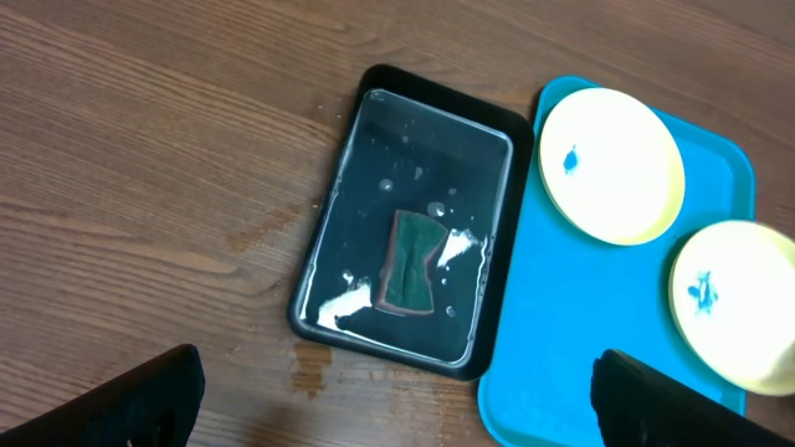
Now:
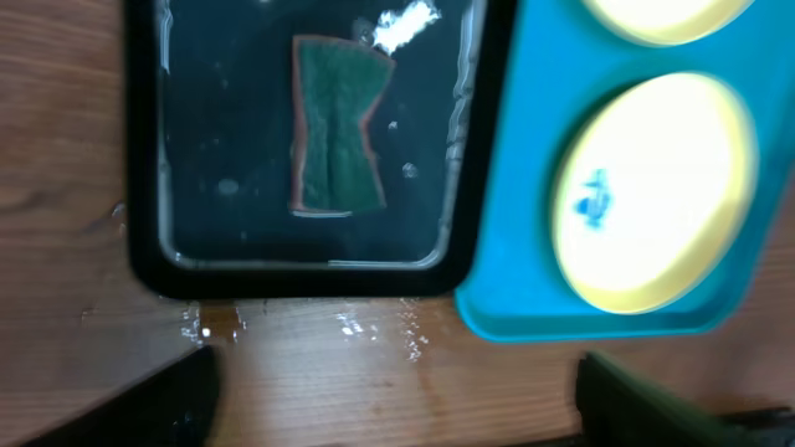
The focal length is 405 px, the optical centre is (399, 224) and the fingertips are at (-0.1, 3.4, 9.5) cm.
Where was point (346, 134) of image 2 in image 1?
[417, 262]
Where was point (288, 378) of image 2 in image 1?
[341, 443]
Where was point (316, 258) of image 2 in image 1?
[383, 341]
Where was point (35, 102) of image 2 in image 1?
[259, 223]
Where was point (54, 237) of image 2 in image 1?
[236, 296]
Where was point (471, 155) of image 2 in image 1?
[489, 292]
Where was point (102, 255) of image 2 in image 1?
[256, 313]
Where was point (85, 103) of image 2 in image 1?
[281, 227]
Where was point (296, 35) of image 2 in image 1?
[397, 209]
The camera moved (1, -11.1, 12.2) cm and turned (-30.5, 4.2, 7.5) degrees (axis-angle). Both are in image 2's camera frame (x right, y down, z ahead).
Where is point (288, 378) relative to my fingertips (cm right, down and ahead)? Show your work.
Same point in image 1: (341, 443)
Lens distortion: small
With the camera's turn undone = (341, 443) rotated by (30.5, -4.2, -7.5) degrees = (332, 217)
Parallax in y = 217 - 378 = -161 px
Pixels from centre = 217 - 224 = -7 px
Depth = (focal length * move down - pixels from centre * move ahead) / parallax = (405 * (-11.1) - (-7) * 12.2) / (-161) = (-4495.5 - (-85.4)) / (-161) = -4410.1 / (-161) = 27.4 cm
Right of the camera = (x - centre x) * depth / focal length = (288 - 399) * 27.4 / 405 = -7.5 cm
Down from the camera = (y - centre y) * depth / focal length = (378 - 224) * 27.4 / 405 = 10.4 cm
From the fingertips = (right, down, depth) - fingertips = (-7.5, 10.4, 27.4) - (-0.1, 3.4, 9.5) = (-7.4, 7.0, 17.9) cm
Between the fingers? no
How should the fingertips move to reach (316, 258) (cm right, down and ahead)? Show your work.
Same point in image 1: (383, 341)
Lens distortion: small
With the camera's turn undone = (383, 341) rotated by (30.5, -4.2, -7.5) degrees = (354, 124)
Parallax in y = 124 - 258 = -134 px
Pixels from centre = 124 - 224 = -100 px
Depth = (focal length * move down - pixels from centre * move ahead) / parallax = (405 * (-11.1) - (-100) * 12.2) / (-134) = (-4495.5 - (-1220)) / (-134) = -3275.5 / (-134) = 24.4 cm
Right of the camera = (x - centre x) * depth / focal length = (316 - 399) * 24.4 / 405 = -5.0 cm
Down from the camera = (y - centre y) * depth / focal length = (258 - 224) * 24.4 / 405 = 2.0 cm
From the fingertips = (right, down, depth) - fingertips = (-5.0, 2.0, 24.4) - (-0.1, 3.4, 9.5) = (-4.9, -1.4, 14.9) cm
Between the fingers? no
